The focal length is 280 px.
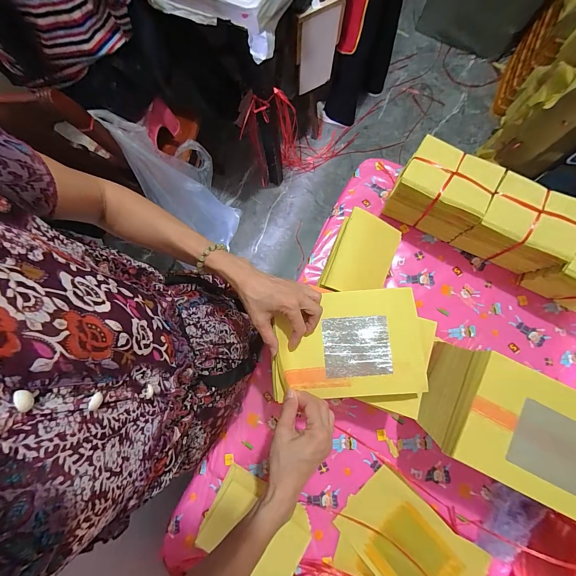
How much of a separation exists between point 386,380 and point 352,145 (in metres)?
1.438

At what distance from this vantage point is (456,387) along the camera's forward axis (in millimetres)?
440

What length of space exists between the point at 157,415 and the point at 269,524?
0.181m

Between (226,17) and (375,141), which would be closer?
(226,17)

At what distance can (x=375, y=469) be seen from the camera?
54.7 centimetres

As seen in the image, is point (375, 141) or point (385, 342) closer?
point (385, 342)

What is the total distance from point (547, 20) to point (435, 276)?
159.1cm

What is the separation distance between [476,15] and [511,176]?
1.535m

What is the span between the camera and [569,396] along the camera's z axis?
38.9 centimetres

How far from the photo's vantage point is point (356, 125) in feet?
4.990

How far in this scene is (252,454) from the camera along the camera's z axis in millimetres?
556

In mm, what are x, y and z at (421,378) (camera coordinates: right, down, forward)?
(204, 137, 420)

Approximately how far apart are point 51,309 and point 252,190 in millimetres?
1433

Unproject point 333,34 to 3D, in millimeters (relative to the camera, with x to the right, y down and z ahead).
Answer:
(169, -939, 1022)

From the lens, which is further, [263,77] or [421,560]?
[263,77]

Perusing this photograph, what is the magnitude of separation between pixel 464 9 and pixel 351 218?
1.698 meters

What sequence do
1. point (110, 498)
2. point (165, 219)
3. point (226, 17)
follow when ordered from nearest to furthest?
point (110, 498)
point (165, 219)
point (226, 17)

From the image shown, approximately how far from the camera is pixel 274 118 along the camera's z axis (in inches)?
45.37

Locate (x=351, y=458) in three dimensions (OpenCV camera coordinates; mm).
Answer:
(127, 342, 554)

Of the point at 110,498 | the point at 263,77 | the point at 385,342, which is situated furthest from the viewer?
the point at 263,77

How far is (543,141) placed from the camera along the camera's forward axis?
1.066 metres

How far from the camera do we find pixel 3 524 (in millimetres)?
152

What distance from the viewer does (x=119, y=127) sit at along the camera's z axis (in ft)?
2.360
